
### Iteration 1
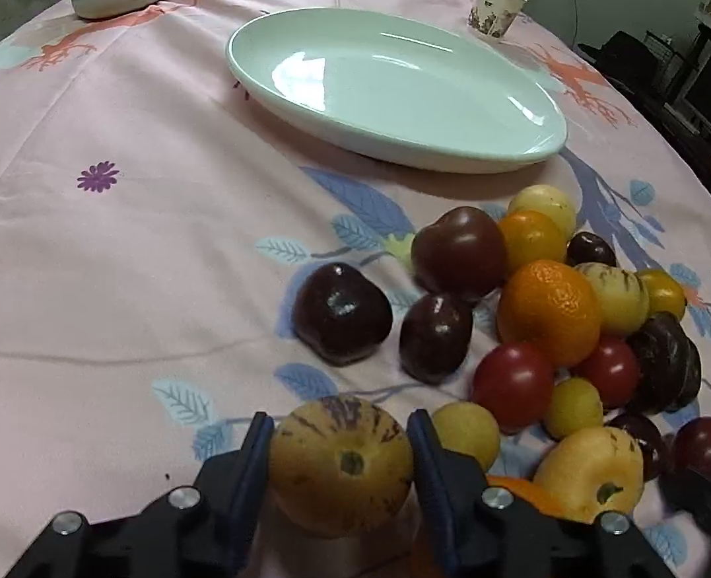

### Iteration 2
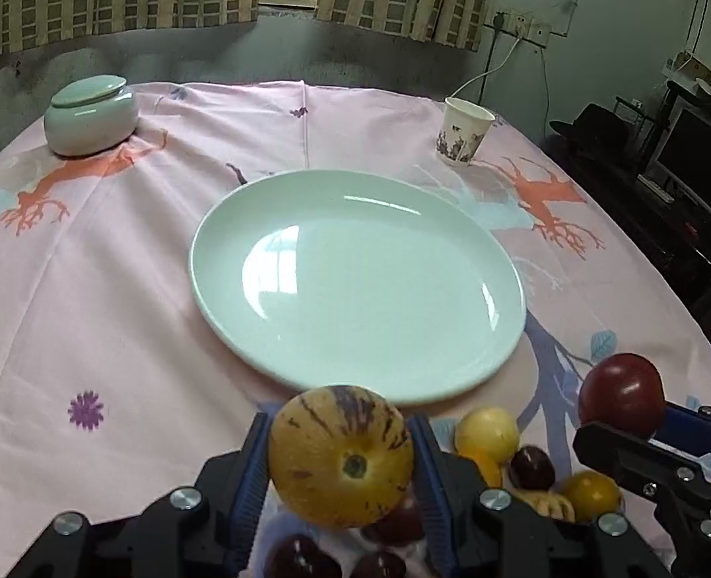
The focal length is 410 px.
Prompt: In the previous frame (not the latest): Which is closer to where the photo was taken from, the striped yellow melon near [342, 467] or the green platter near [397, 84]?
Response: the striped yellow melon

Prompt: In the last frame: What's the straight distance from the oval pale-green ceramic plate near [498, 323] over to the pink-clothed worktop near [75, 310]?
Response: 318 millimetres


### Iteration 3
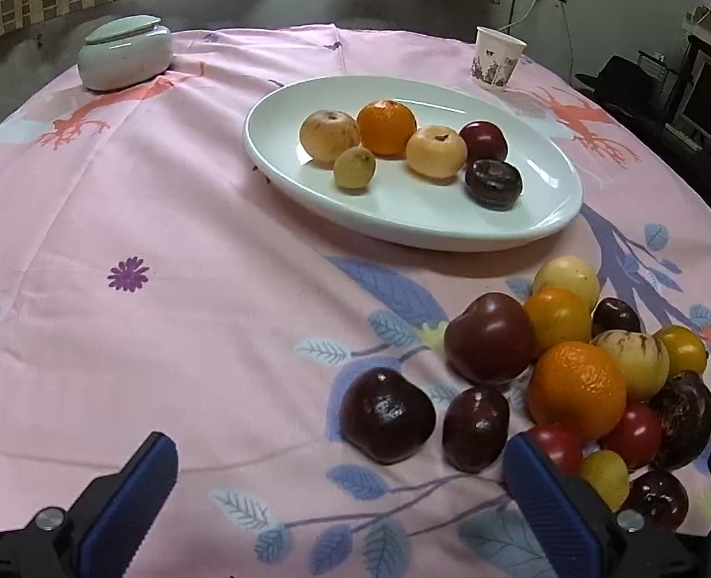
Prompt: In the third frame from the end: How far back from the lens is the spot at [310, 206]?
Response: 190 millimetres


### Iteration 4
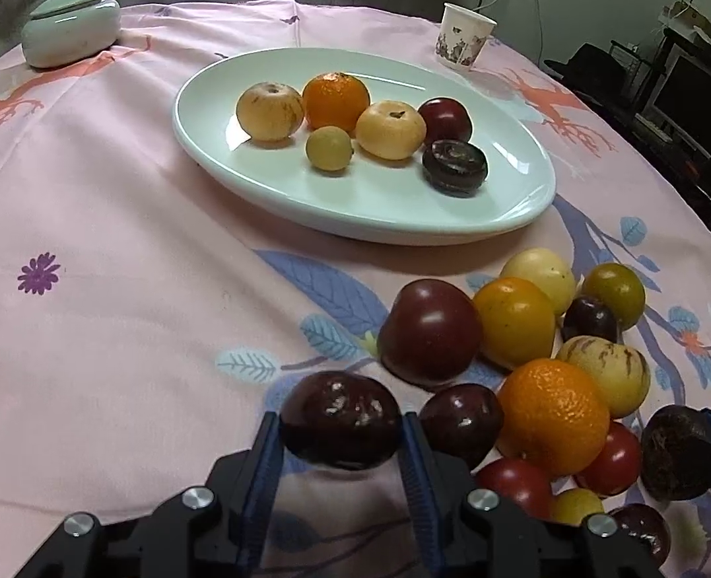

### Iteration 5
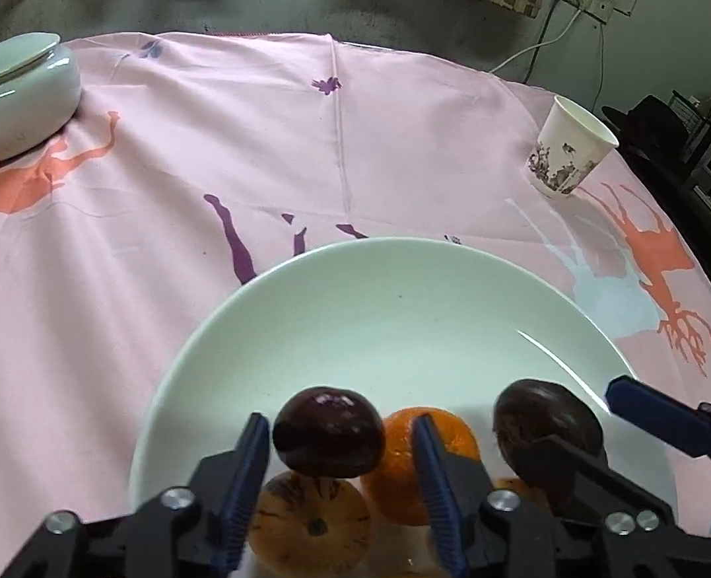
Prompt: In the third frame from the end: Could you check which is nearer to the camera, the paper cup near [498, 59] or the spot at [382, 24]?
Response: the paper cup near [498, 59]

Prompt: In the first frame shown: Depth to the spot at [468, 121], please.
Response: 275 millimetres


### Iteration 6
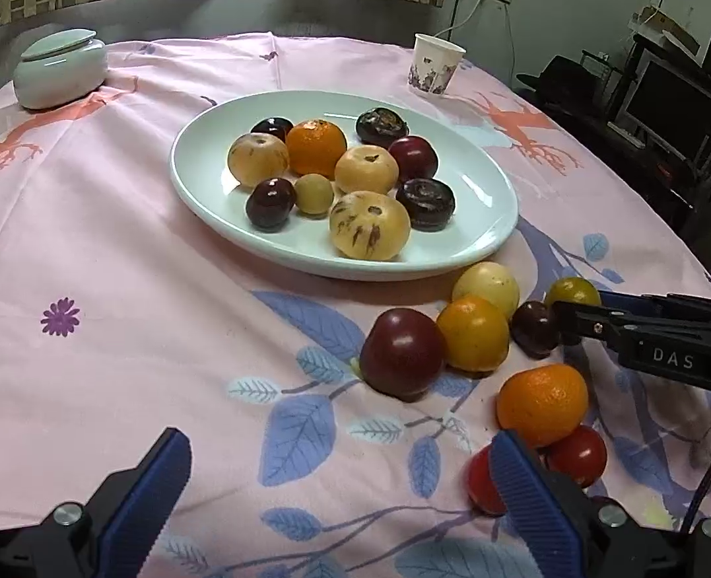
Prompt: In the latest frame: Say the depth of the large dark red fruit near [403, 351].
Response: 170 millimetres

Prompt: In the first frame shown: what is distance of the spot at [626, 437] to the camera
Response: 111 millimetres

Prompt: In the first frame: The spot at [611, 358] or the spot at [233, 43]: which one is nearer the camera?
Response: the spot at [611, 358]

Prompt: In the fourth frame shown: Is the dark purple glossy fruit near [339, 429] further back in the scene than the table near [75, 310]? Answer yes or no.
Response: no

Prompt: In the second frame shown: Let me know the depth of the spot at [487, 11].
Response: 1004 millimetres

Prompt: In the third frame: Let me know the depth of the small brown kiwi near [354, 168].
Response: 252 millimetres

